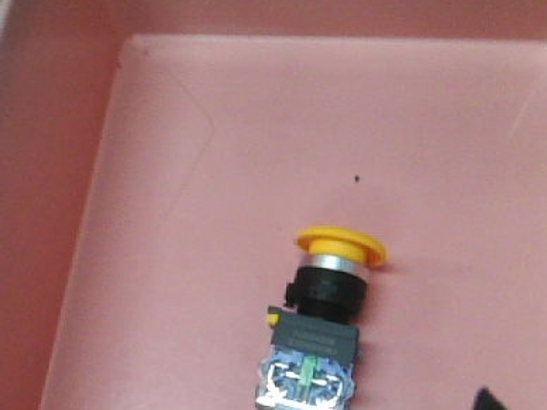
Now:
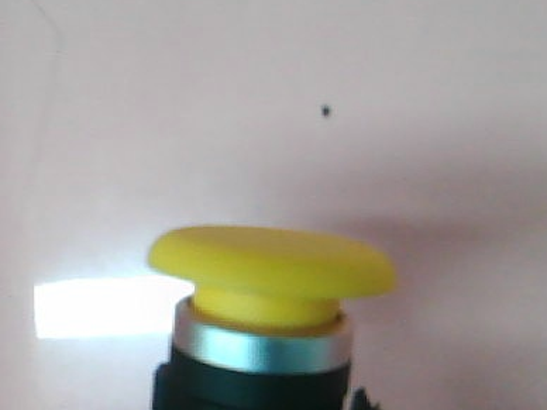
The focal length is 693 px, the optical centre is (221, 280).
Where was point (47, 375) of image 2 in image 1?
[149, 298]
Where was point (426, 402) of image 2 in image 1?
[396, 338]
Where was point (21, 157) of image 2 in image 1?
[158, 168]
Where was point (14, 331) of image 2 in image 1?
[133, 269]
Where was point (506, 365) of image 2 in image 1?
[449, 319]
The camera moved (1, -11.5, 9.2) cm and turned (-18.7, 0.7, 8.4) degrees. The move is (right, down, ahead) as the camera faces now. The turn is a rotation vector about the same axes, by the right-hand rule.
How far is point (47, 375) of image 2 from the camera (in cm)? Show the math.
Match in image 1: (149, 298)
Lens distortion: small
Corrected for the turn = (149, 298) rotated by (18.7, -0.7, -8.4) degrees = (123, 78)
Shift in y = 78 - 375 = -297 px
Pixels from centre = 78 - 280 = -202 px
Depth = (focal length × move down - pixels from centre × move ahead) / shift = (693 × (-11.5) - (-202) × 9.2) / (-297) = (-7969.5 - (-1858.4)) / (-297) = -6111.1 / (-297) = 20.6 cm
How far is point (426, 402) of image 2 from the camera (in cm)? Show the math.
Match in image 1: (396, 338)
Lens distortion: small
Corrected for the turn = (396, 338) rotated by (18.7, -0.7, -8.4) degrees = (382, 82)
Shift in y = 82 - 402 = -320 px
Pixels from centre = 82 - 280 = -198 px
Depth = (focal length × move down - pixels from centre × move ahead) / shift = (693 × (-11.5) - (-198) × 9.2) / (-320) = (-7969.5 - (-1821.6)) / (-320) = -6147.9 / (-320) = 19.2 cm
